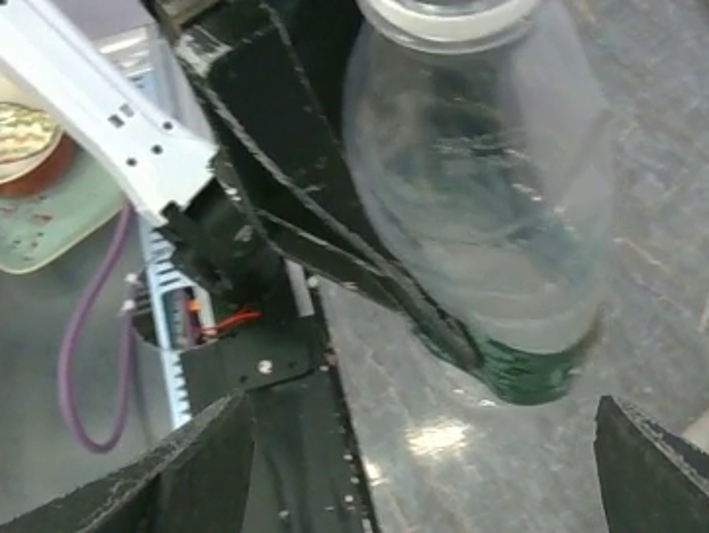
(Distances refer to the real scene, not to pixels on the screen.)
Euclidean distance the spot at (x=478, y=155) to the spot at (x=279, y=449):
495 mm.
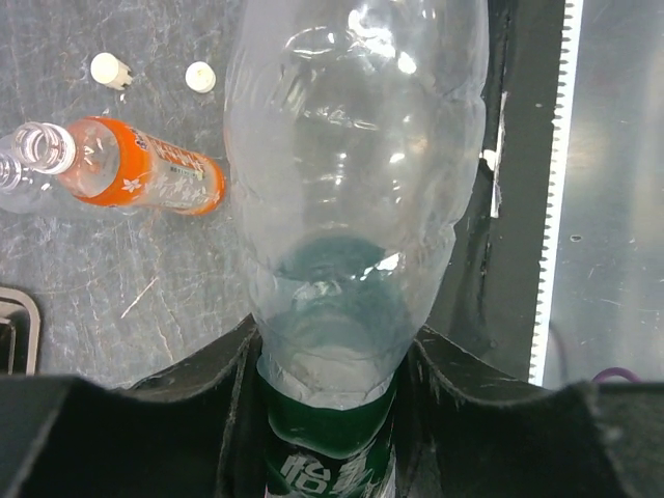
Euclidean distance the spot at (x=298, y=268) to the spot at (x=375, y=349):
23 mm.
